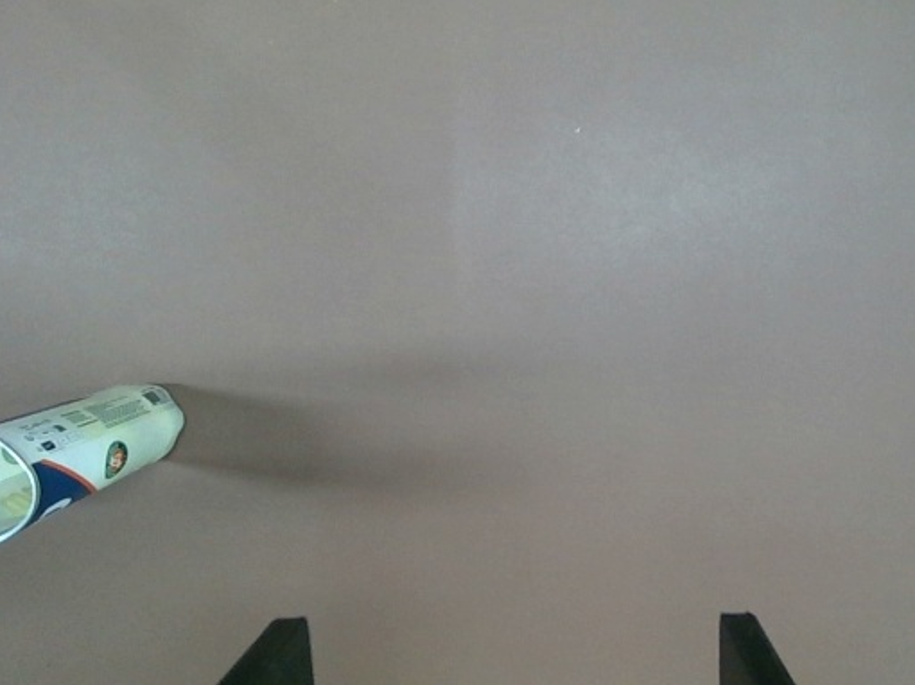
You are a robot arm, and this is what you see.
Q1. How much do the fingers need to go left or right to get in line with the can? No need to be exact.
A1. 32 centimetres to the left

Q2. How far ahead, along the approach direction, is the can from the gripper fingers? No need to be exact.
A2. 30 centimetres

